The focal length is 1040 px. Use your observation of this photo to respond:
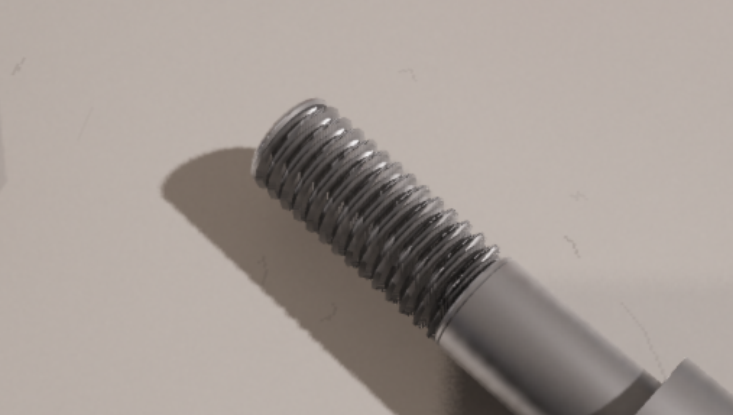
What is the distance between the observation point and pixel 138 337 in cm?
18.2

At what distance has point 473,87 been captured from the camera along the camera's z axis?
0.219 m

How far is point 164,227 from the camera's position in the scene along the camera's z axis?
0.638 feet

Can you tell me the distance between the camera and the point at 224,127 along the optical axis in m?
0.207

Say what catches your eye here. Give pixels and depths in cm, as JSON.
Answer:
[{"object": "bolt", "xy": [511, 333], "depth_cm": 16.3}]

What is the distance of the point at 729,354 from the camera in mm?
192

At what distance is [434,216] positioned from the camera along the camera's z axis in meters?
0.174

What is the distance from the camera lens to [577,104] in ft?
0.718

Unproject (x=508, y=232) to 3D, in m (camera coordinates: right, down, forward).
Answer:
(0.027, 0.005, 0.201)

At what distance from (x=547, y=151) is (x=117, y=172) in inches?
3.35

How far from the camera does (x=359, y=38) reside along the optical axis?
223mm

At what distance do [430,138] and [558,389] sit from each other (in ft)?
0.224

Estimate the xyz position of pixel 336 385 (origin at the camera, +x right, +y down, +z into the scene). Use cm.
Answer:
(-0.5, 3.1, 18.1)
